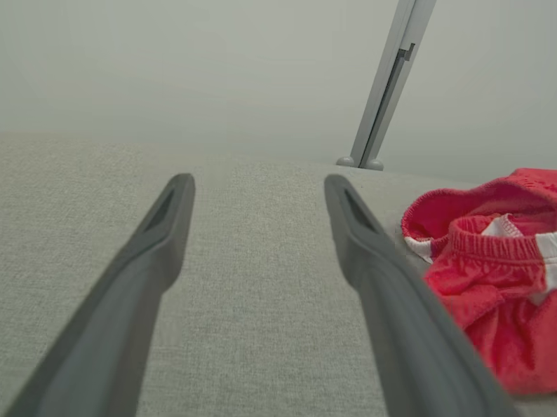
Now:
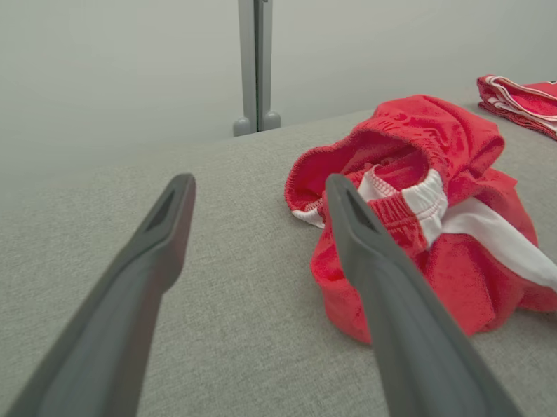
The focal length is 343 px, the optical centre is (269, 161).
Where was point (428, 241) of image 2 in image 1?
[548, 286]
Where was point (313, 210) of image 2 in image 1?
[426, 242]
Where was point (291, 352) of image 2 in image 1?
hidden
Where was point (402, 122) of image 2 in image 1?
[542, 185]
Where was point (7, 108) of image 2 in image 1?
[168, 87]
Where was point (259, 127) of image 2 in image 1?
[359, 171]
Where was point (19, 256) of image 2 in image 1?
hidden
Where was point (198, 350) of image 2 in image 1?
[304, 310]
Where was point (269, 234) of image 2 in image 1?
hidden
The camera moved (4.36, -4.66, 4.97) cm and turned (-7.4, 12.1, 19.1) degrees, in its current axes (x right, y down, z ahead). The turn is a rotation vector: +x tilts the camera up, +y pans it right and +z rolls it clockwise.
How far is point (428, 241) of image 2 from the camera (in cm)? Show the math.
Match in image 1: (548, 286)
Lens distortion: too large to triangulate
Depth by eye ≈ 17.8 cm
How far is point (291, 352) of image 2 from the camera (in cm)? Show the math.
Match in image 1: hidden, so can't triangulate
Depth by eye ≈ 20.6 cm
